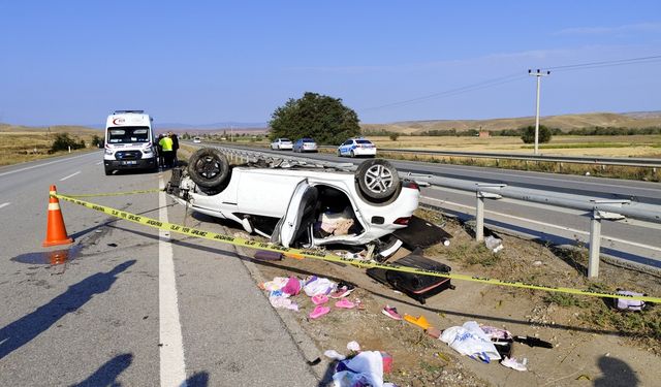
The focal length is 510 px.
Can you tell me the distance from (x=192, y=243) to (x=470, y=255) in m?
3.90

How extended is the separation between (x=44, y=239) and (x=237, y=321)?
508 cm

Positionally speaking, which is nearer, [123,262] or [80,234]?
[123,262]

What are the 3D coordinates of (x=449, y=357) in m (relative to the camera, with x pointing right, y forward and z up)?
(0.94, 4.06, -1.29)

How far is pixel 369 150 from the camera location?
37750 millimetres

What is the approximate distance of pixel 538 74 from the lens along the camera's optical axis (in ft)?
124

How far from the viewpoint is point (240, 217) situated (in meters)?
7.68

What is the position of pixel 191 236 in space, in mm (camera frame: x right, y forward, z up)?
(-2133, 7906, -666)

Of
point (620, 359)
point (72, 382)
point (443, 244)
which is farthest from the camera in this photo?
point (443, 244)

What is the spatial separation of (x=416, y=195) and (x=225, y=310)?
10.3 ft

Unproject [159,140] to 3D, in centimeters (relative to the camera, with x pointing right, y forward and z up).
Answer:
(-714, 2152, 220)

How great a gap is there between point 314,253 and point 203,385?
2.73 m

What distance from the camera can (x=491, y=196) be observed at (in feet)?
22.8

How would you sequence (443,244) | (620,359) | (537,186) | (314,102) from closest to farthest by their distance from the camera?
(620,359), (443,244), (537,186), (314,102)

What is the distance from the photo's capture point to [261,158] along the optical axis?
8859 millimetres

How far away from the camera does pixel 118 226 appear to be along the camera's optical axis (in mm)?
8969

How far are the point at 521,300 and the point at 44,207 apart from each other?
35.3 ft

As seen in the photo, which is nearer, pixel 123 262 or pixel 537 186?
pixel 123 262

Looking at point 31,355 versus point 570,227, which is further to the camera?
point 570,227

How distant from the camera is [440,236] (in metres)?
7.21

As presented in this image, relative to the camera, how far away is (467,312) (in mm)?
5340

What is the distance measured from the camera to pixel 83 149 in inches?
2857

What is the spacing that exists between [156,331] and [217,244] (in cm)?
325
